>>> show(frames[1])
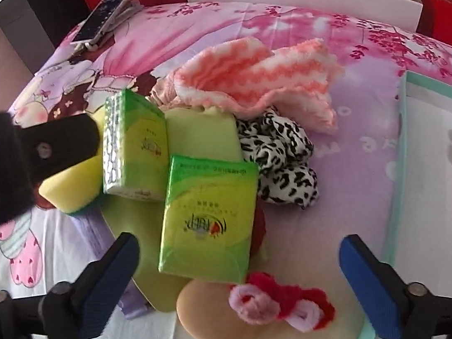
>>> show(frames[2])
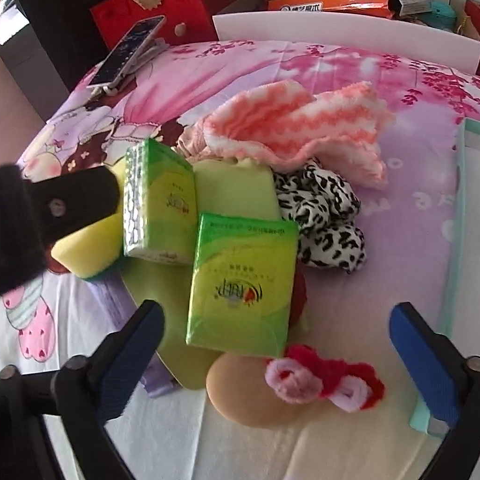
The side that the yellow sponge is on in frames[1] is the left.
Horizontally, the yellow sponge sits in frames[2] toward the left.
